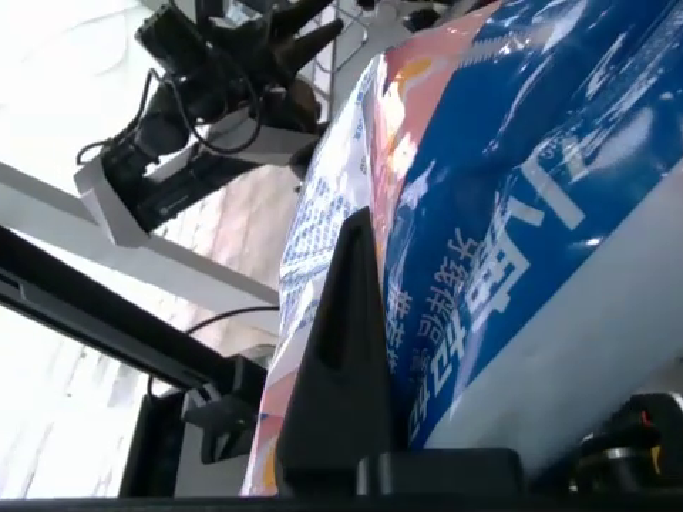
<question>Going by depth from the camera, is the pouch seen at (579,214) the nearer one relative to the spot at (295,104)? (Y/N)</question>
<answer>Y</answer>
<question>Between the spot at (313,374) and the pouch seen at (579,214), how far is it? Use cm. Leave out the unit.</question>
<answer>4.7</answer>
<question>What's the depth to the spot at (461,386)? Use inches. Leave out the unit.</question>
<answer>2.5</answer>
